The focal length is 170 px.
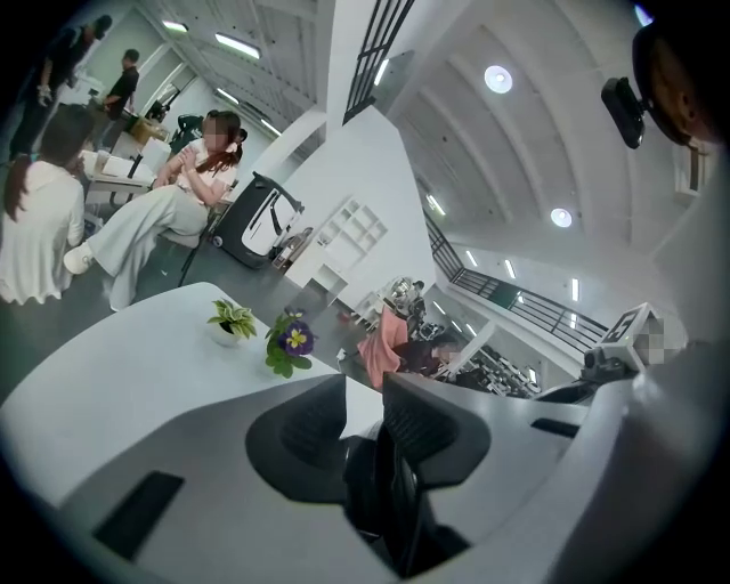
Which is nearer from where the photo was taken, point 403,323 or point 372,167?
point 403,323

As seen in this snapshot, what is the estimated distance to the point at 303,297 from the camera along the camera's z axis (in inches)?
106.79

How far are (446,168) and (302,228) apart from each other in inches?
231.35

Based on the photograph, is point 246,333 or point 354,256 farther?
point 354,256

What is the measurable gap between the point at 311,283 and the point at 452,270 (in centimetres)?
522.7

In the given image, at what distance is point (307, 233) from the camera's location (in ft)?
10.49

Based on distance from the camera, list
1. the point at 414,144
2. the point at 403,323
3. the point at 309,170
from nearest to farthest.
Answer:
the point at 403,323 → the point at 309,170 → the point at 414,144

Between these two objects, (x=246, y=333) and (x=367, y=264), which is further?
(x=367, y=264)

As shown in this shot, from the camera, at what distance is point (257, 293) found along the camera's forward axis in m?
1.79

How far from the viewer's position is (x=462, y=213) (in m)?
6.63

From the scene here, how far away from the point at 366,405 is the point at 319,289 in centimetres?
331.6

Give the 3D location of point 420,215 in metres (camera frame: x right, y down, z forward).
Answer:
(1.298, -1.597, 3.571)

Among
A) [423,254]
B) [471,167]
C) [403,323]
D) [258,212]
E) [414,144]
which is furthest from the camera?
[414,144]

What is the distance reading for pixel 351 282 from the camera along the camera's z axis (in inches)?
145.59

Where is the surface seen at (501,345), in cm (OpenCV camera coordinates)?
(407.3, 170.2, 411.9)

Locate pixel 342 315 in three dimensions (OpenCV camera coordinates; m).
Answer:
(-0.376, 0.566, 3.393)

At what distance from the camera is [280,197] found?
5.939 ft

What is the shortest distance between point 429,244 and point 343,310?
2.50m

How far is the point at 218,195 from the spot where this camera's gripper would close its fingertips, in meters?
1.33

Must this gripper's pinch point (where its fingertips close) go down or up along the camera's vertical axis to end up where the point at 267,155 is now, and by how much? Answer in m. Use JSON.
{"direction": "up", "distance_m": 1.870}

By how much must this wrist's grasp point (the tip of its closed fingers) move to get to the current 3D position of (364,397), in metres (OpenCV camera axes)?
(0.000, 0.275, 0.352)

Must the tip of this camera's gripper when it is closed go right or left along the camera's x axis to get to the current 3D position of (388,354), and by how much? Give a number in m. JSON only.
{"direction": "right", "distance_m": 0.259}

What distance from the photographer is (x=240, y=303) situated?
1.46 metres

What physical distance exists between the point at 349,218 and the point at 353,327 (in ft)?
6.84

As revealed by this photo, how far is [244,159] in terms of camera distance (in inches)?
150.17

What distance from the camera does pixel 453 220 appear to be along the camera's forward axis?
742.5 centimetres

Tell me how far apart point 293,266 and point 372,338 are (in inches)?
69.97
